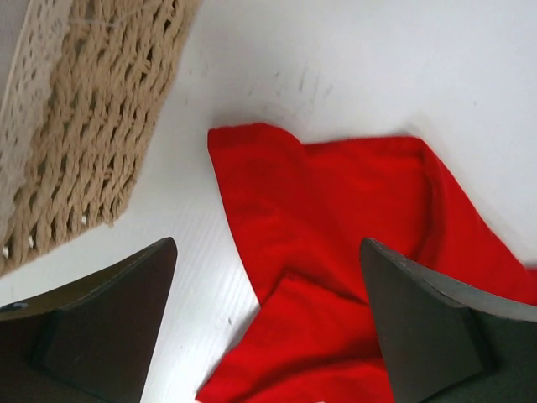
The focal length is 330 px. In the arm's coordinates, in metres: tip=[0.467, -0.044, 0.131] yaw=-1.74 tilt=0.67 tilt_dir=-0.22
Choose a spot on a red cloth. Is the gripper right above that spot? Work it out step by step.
Red cloth: pixel (303, 205)
Going straight down, the gripper lands at: (263, 196)
Gap right in the image ≈ 0.032 m
Gap up in the image ≈ -0.007 m
Image right, in the arm's axes = (cos(yaw), sin(yaw)) = (cos(-1.74), sin(-1.74)) = (-0.168, -0.986)
Image up, in the arm's axes = (-sin(yaw), cos(yaw)) = (0.986, -0.168)
Move = gap right × image right + gap up × image up = 0.032 × (-0.168, -0.986) + (-0.007) × (0.986, -0.168) = (-0.012, -0.030) m
New position = tip + move = (0.467, -0.044) + (-0.012, -0.030) = (0.455, -0.074) m
Length of the move = √((-0.012)² + (-0.030)²) = 0.032 m
Lined up (within 0.02 m)? 0.032 ≥ 0.02, so no
